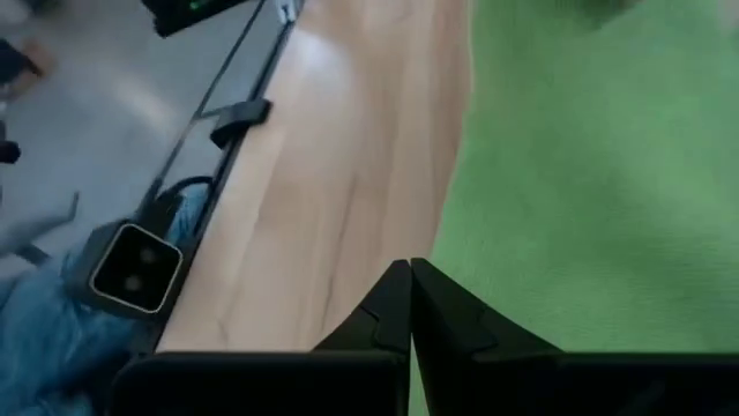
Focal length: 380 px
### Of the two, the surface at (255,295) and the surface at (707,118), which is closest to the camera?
Should be the surface at (707,118).

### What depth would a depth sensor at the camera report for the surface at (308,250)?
Estimated at 21.1 centimetres.

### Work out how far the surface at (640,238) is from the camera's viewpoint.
The surface at (640,238) sits about 14.5 centimetres away.

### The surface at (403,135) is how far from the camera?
23.2 centimetres from the camera.

